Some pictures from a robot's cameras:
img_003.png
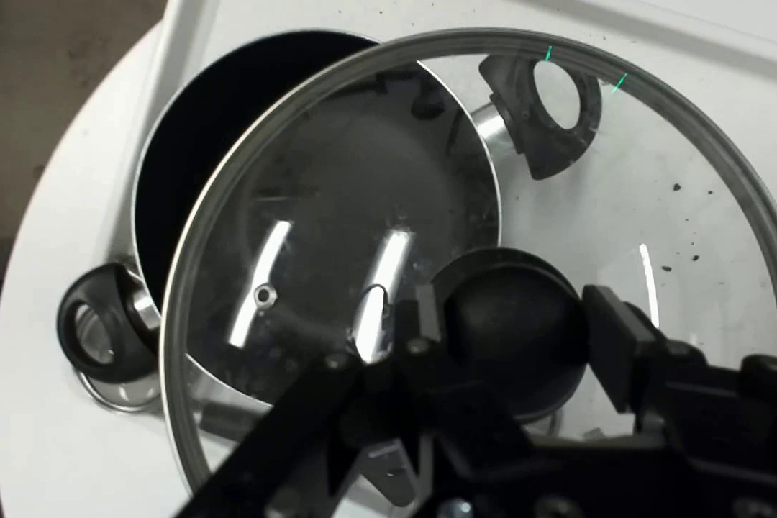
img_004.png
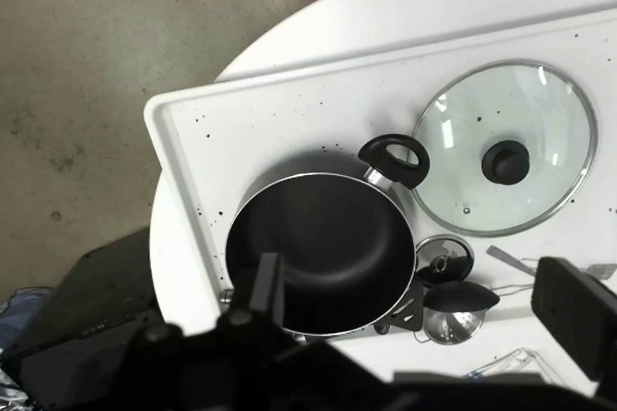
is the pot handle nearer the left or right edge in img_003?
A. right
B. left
B. left
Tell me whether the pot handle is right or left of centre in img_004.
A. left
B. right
B. right
